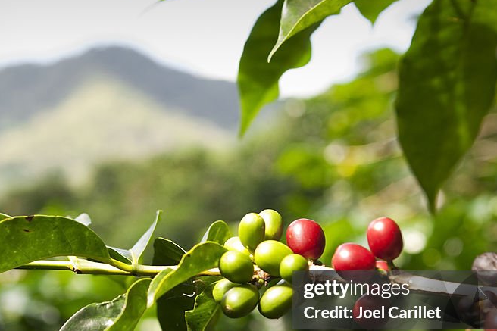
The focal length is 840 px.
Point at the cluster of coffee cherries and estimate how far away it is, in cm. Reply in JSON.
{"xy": [280, 260], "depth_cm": 26.3}
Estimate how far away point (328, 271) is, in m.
0.271
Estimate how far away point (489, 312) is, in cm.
27.5
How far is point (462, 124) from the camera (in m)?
0.357
